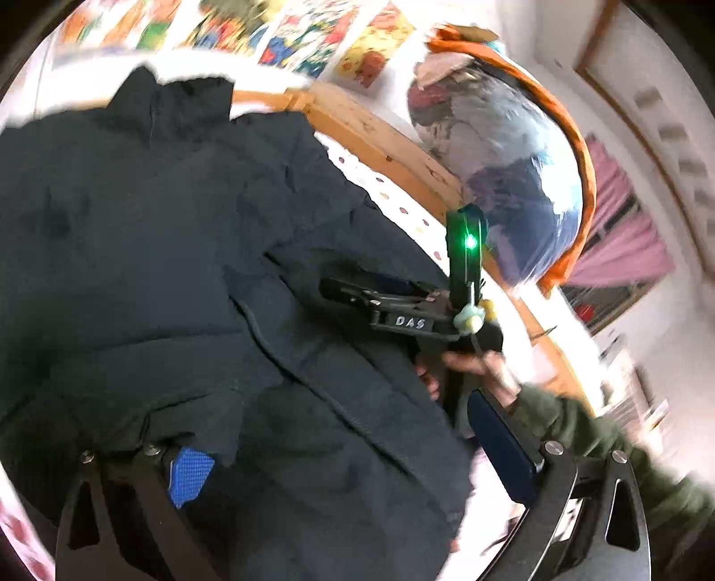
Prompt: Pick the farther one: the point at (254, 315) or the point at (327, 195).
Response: The point at (327, 195)

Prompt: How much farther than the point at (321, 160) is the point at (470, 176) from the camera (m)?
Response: About 0.107 m

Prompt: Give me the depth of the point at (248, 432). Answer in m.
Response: About 0.156 m

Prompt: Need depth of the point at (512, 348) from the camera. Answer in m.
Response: About 0.432 m

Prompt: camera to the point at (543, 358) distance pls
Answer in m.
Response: About 0.701 m

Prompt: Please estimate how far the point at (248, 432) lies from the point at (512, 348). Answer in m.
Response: About 0.448 m

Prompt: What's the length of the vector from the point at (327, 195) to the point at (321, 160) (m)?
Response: About 0.087 m

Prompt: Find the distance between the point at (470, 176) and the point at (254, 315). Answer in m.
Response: About 0.523 m

